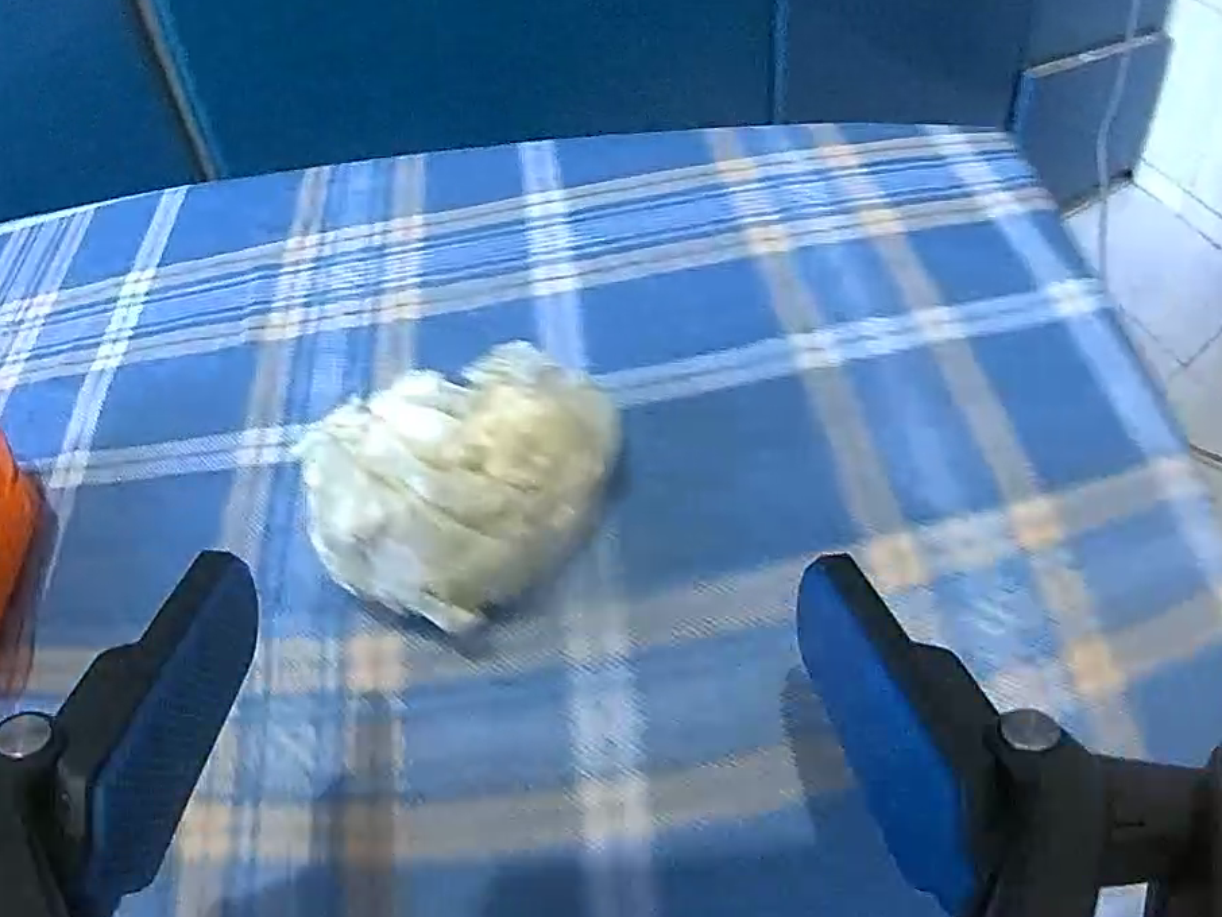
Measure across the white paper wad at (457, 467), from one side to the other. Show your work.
Physical size ≈ 5.1 cm
Edge pixels: (398, 376), (534, 585)
Size in the image = sqrt((534 - 398)^2 + (585 - 376)^2) = 249 px
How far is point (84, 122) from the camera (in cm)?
46.8
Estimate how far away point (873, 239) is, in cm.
23.9
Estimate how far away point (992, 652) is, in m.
0.145
